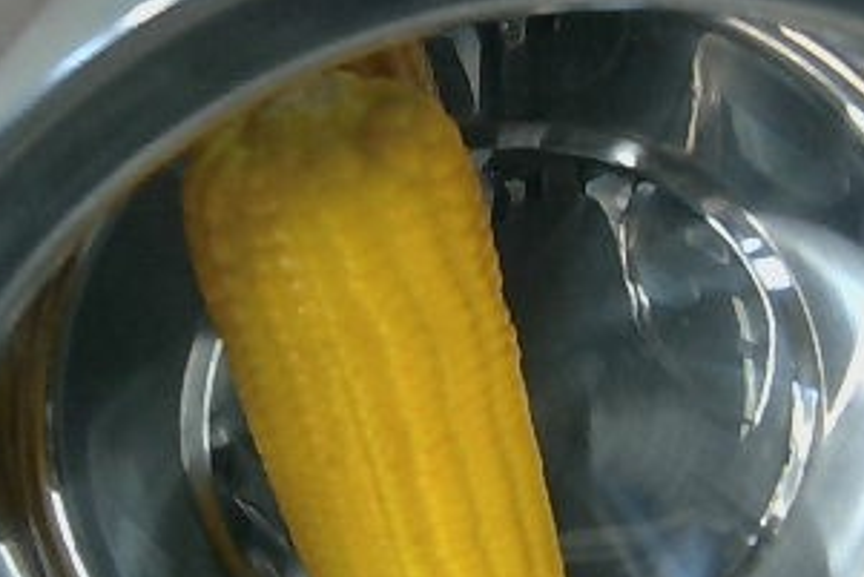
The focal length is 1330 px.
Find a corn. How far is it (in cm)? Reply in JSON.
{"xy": [337, 210], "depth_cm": 20.8}
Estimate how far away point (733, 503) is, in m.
0.290
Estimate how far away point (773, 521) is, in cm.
29.0
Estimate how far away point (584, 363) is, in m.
0.280
